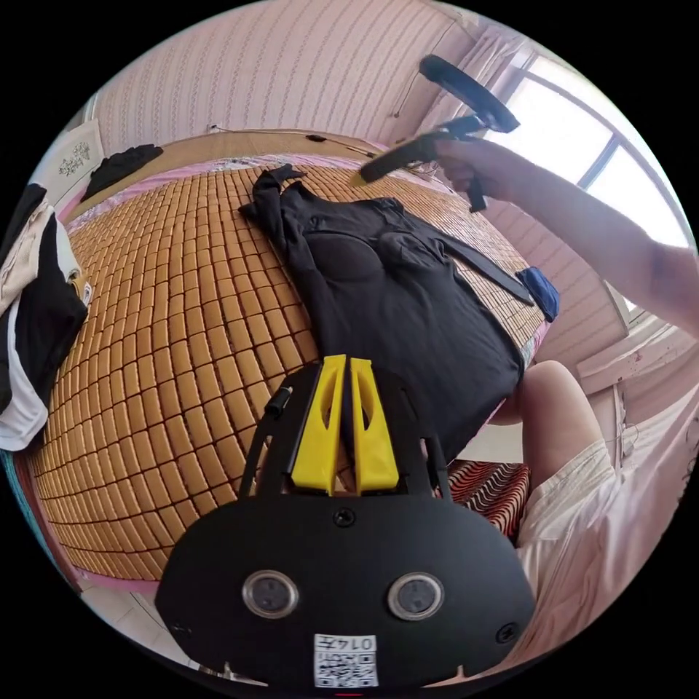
**Question:** How far off is the spot at pixel 400,470 from the spot at pixel 286,294, in mm? Reply in plain English.
**Answer:** The vector from the spot at pixel 286,294 to the spot at pixel 400,470 has a length of 255 millimeters.

**Question:** Compared to the spot at pixel 400,470, how much farther from the lens is the spot at pixel 501,381, in mm? Reply in plain English.
**Answer:** The spot at pixel 501,381 sits deeper in the scene than the spot at pixel 400,470, by 266 millimeters.

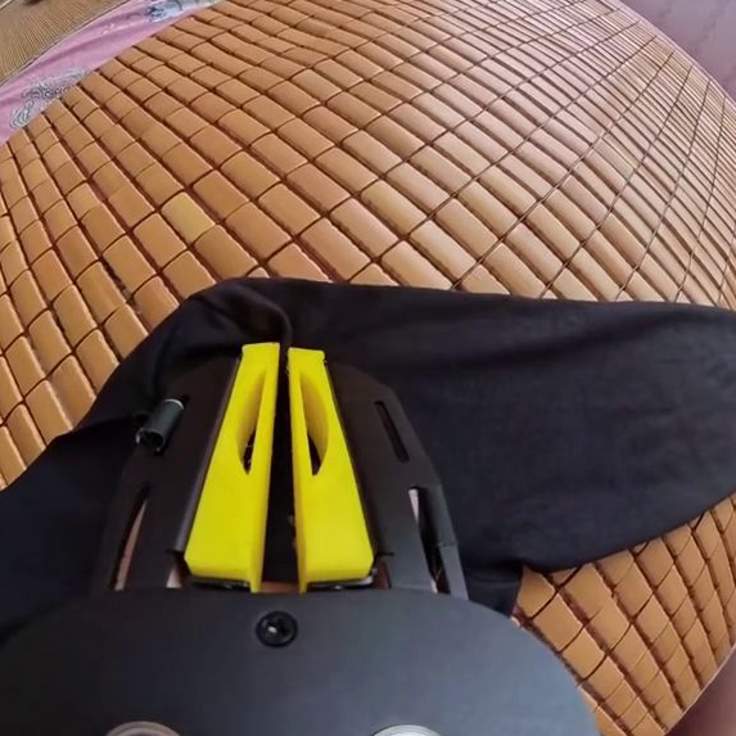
**Question:** How far off is the spot at pixel 497,176 from the spot at pixel 366,104, in mm? Reply in plain English.
**Answer:** The vector from the spot at pixel 366,104 to the spot at pixel 497,176 has a length of 113 millimeters.

**Question:** Compared to the spot at pixel 478,294, how much farther from the lens is the spot at pixel 514,107, in mm? Reply in plain English.
**Answer:** The spot at pixel 514,107 sits deeper in the scene than the spot at pixel 478,294, by 45 millimeters.

